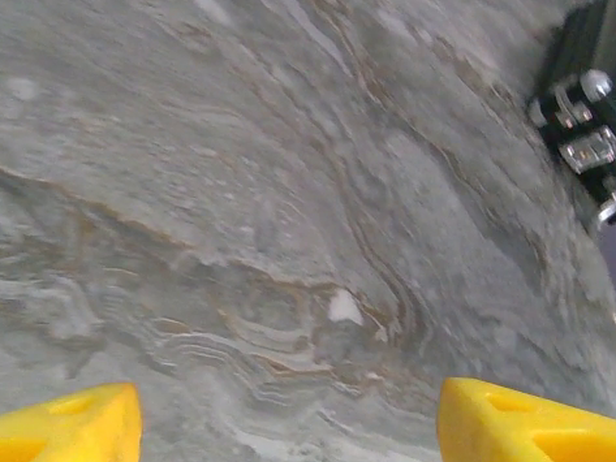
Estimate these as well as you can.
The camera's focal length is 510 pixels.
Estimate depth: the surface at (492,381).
318mm.
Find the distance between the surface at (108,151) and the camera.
214mm.
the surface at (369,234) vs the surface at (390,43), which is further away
The surface at (390,43).
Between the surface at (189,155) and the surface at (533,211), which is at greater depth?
The surface at (533,211).
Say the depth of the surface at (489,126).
404mm.
